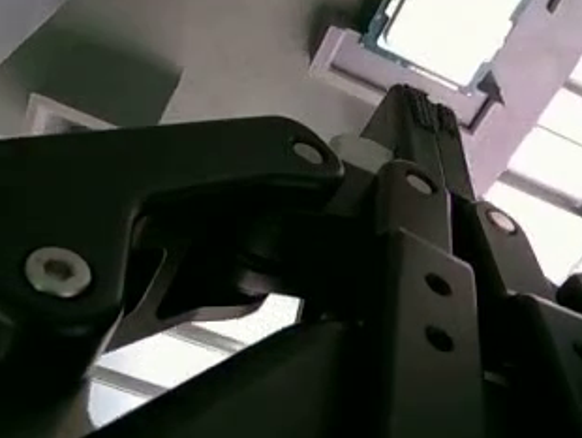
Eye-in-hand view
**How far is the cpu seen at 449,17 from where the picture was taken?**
Depth: 20.1 centimetres.

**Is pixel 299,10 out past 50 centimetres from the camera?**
no

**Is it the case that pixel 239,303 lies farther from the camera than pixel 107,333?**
yes

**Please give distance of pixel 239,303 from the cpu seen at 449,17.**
~12.4 centimetres

